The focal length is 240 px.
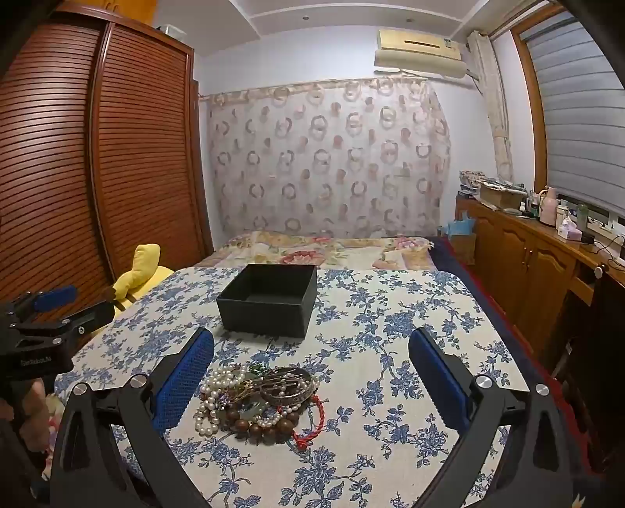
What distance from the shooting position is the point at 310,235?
2334 millimetres

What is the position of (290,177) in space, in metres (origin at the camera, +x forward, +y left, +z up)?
(2.140, 0.196, 0.807)

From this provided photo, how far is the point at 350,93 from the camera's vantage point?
1759 mm

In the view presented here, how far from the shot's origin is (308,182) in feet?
7.022

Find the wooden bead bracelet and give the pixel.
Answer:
(261, 426)

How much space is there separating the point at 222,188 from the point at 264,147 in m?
0.602

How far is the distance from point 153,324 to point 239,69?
8.341 feet

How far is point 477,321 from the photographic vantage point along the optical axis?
313mm

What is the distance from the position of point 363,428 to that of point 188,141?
1553 millimetres

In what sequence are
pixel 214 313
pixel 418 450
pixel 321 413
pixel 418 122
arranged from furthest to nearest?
pixel 418 122
pixel 214 313
pixel 321 413
pixel 418 450

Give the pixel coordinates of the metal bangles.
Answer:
(288, 385)

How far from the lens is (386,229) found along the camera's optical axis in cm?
220.6

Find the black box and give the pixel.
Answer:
(269, 299)

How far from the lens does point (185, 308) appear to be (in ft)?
1.337

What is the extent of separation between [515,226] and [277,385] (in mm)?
1631

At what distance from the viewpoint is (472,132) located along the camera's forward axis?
1678 mm

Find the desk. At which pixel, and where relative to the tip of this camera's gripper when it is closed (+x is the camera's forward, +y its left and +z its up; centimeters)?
(410, 313), offset (23.0, -15.9, -4.3)

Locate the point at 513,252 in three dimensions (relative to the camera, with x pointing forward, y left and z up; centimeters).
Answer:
(112.7, -128.1, 7.4)

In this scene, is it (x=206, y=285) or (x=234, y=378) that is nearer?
(x=234, y=378)

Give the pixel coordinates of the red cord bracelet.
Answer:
(313, 422)

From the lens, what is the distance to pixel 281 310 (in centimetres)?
31.0

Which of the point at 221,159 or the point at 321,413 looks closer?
the point at 321,413
